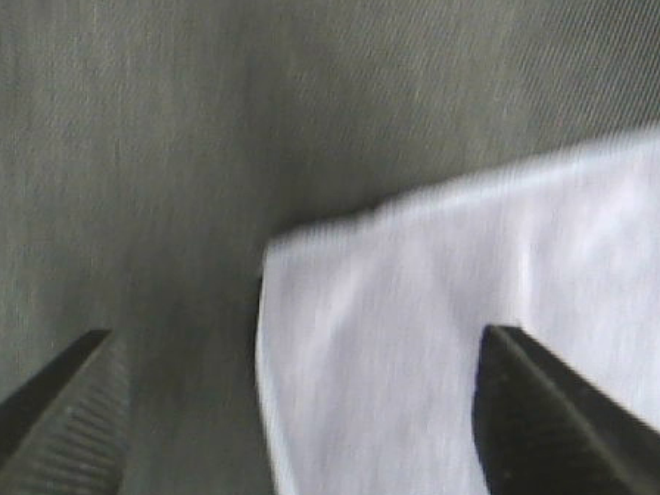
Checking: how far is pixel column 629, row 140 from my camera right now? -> The depth is 26.8 cm.
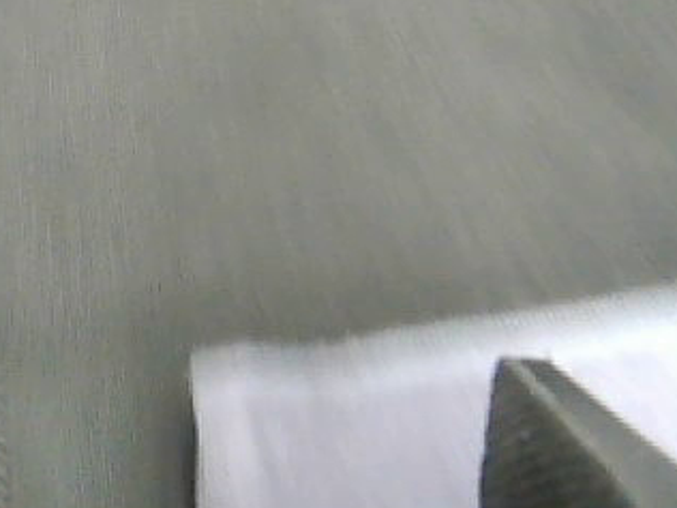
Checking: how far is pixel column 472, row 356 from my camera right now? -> The depth is 33.9 cm.
